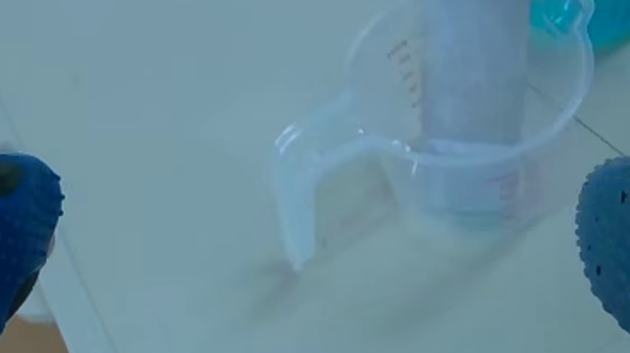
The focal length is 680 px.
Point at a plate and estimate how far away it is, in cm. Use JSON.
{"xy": [479, 21], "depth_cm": 28.5}
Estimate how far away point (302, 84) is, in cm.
40.5
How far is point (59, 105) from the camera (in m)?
0.45
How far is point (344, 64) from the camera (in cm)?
40.5
